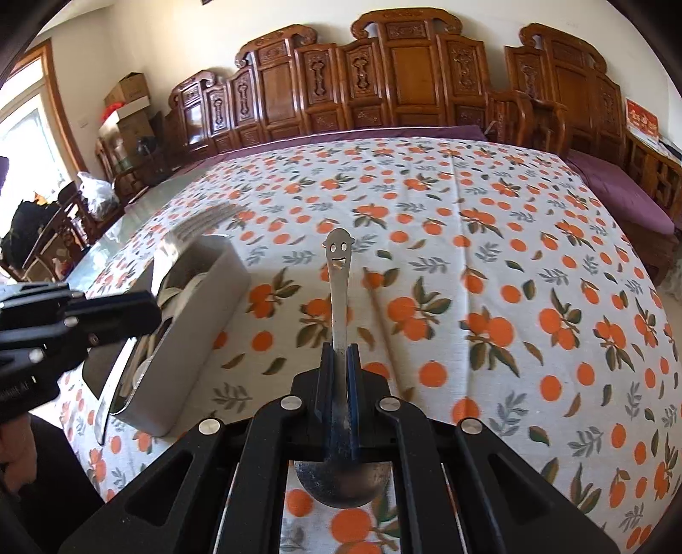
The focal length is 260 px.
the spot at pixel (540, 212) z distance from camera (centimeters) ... 27.1
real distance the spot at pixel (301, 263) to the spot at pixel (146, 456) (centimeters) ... 25.6
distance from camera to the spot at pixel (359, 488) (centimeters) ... 8.9
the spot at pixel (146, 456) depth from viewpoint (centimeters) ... 14.8
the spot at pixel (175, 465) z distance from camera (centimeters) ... 4.8
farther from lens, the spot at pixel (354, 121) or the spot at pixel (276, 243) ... spot at pixel (354, 121)
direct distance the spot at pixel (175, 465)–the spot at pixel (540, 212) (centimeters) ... 41.8
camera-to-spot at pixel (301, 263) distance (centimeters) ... 28.0
